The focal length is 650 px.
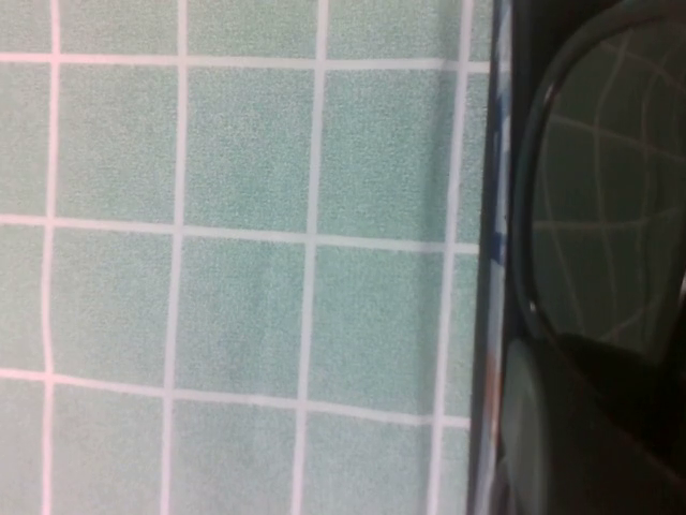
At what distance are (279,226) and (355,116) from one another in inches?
1.45

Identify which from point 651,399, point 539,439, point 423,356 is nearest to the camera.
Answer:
point 539,439

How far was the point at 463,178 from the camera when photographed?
6.80 inches

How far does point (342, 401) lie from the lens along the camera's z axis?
0.597 ft

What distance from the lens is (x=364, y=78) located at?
0.175m

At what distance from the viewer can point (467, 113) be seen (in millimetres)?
171

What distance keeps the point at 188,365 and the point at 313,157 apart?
0.070m

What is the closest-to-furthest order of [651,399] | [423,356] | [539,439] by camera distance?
[539,439]
[651,399]
[423,356]

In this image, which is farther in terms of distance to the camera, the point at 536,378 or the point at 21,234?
the point at 21,234

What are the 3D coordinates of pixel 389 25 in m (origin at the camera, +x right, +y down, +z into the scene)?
(0.013, -0.065, 0.172)

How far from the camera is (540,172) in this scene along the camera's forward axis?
0.381ft

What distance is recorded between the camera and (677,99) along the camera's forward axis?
0.369 ft

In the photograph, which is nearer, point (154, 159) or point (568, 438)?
point (568, 438)

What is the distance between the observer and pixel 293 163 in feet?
0.590

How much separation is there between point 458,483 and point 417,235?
2.69 inches

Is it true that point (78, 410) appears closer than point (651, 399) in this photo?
No

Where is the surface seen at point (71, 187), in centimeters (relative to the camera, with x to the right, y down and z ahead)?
(-7.9, -2.5, 19.2)

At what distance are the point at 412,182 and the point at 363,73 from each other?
0.032 metres

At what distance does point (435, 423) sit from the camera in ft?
0.583

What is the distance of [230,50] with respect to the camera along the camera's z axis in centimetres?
18.0

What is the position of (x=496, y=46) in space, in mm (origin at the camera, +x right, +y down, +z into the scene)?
(39, -56, 163)

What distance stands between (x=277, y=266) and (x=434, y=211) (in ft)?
0.152
